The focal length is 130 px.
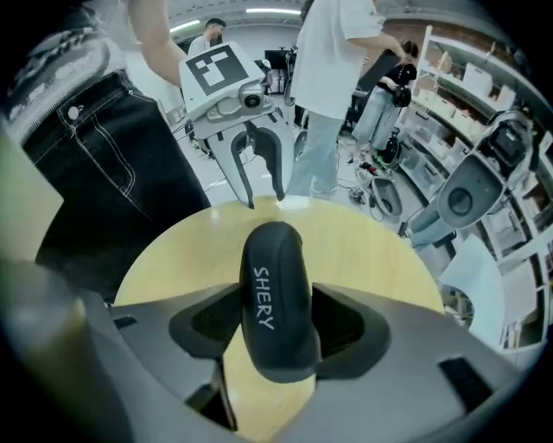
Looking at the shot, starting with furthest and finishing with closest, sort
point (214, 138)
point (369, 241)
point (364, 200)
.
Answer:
point (364, 200) > point (369, 241) > point (214, 138)

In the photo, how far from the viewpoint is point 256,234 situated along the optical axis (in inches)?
4.60

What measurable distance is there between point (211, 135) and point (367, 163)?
173.2cm

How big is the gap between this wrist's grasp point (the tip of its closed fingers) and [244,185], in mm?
103

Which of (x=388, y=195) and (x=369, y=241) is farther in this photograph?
(x=388, y=195)

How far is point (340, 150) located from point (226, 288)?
2017mm

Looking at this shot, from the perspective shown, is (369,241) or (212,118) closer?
(212,118)

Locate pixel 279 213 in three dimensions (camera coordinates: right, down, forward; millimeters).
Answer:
(5, -7, 206)

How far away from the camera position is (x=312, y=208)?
21.2cm

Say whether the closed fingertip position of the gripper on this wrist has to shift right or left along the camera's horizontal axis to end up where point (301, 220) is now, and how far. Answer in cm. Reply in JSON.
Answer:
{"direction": "right", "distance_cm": 4.7}

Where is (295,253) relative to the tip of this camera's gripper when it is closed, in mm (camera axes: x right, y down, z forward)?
(23, -23, 1)

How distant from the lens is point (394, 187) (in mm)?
1080

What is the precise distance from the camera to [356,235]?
0.186m

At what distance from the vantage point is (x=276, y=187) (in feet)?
0.521

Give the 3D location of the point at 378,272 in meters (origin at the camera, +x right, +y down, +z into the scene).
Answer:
(0.150, 0.081, 0.154)

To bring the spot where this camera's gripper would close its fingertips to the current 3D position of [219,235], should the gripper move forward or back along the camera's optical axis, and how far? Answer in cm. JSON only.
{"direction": "forward", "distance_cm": 8.0}

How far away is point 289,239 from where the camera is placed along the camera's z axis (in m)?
0.113

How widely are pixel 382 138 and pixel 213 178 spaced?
194.8 cm

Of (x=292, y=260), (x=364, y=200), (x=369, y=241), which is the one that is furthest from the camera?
(x=364, y=200)

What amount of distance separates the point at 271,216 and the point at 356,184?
1.387 m

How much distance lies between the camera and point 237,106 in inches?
4.60

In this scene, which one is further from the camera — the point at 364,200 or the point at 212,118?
the point at 364,200

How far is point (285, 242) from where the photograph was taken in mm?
110

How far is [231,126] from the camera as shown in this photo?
13.0 centimetres

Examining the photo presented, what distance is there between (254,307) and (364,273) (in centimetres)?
15.8

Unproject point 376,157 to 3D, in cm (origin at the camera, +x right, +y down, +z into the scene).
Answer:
(132.8, -81.0, 139.6)

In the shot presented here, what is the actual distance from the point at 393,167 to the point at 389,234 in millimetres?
1891
